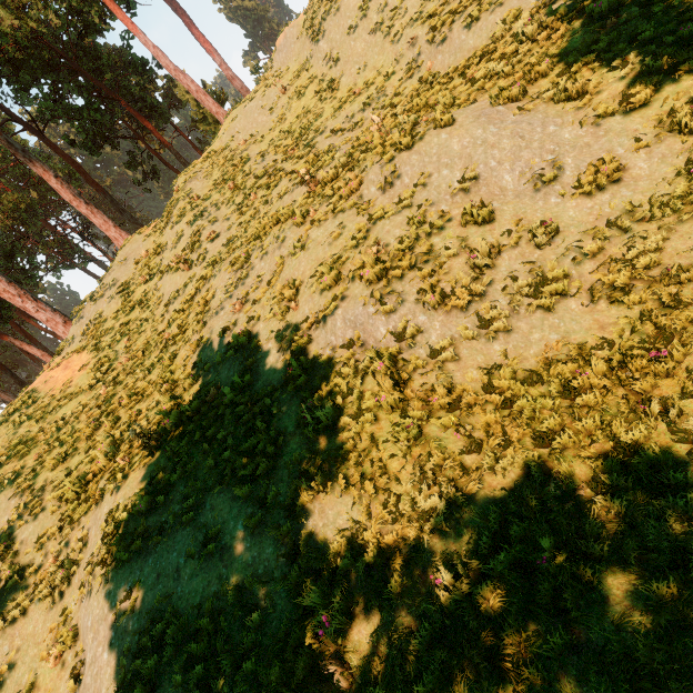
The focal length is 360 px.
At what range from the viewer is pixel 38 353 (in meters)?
25.0

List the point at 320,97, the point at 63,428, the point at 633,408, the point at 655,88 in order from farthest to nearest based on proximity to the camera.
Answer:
the point at 320,97, the point at 63,428, the point at 655,88, the point at 633,408

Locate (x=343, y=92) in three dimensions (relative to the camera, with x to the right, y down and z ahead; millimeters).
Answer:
(-129, -11399, 15912)

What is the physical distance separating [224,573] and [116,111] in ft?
117

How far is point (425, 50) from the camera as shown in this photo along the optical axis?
13.2 metres

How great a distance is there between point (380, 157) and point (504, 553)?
369 inches

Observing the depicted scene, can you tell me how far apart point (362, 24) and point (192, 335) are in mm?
15574

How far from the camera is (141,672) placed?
552 centimetres

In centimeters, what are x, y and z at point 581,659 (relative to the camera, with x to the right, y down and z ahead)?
(228, 303, 346)

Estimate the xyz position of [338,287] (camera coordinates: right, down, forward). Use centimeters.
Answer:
(-19, -137, 818)

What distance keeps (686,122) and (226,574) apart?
35.0 ft

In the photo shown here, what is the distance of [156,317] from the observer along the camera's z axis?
15.0m

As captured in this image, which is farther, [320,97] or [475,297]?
[320,97]

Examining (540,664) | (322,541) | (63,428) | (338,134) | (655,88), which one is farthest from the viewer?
(338,134)

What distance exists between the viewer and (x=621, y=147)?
642cm

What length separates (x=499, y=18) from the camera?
1090 centimetres

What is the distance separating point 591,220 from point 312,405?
589 cm

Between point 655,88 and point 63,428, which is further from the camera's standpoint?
point 63,428

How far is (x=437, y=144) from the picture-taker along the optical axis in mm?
8513

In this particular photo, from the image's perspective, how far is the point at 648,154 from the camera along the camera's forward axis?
20.1 feet

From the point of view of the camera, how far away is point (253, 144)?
18119 mm

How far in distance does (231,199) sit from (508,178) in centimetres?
1291

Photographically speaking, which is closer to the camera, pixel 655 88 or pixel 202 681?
pixel 202 681
